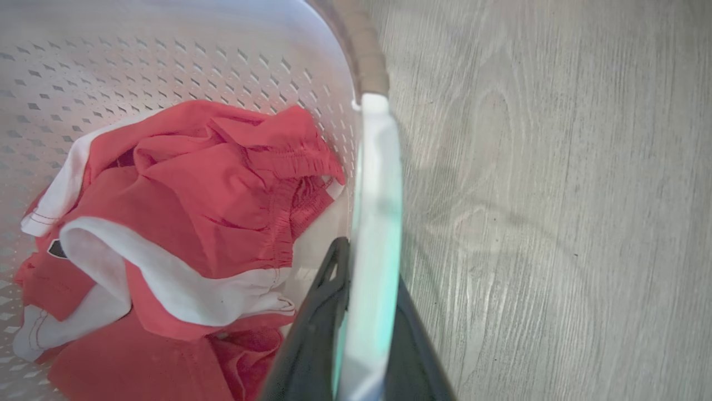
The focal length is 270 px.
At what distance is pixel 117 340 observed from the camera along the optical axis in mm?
160

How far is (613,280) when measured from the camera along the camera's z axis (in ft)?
0.716

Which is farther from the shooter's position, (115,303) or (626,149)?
(626,149)

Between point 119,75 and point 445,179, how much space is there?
249 mm

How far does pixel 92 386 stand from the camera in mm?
148

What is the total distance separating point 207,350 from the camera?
156 millimetres

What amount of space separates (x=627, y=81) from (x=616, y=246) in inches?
5.74

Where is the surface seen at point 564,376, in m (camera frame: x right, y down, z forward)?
(0.174, 0.146, 0.217)

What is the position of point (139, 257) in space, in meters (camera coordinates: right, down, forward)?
(-0.106, 0.029, 0.133)

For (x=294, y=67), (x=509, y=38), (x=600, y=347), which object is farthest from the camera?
(x=509, y=38)

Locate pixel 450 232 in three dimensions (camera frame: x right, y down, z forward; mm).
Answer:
(86, 30, 242)

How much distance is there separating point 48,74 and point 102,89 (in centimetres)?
2.9

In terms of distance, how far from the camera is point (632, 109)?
0.228 metres

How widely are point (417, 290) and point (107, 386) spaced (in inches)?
8.64

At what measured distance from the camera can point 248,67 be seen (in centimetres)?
14.4

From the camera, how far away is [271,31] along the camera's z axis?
0.392 feet

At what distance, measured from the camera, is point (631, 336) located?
21.2 cm

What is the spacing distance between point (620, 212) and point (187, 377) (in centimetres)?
33.9

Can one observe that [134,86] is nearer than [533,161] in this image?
Yes

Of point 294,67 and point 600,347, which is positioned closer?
point 294,67

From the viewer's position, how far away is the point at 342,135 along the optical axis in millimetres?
161

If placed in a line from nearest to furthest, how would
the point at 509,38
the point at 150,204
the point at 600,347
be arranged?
1. the point at 150,204
2. the point at 600,347
3. the point at 509,38

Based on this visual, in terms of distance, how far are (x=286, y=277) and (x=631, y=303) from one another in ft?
0.911
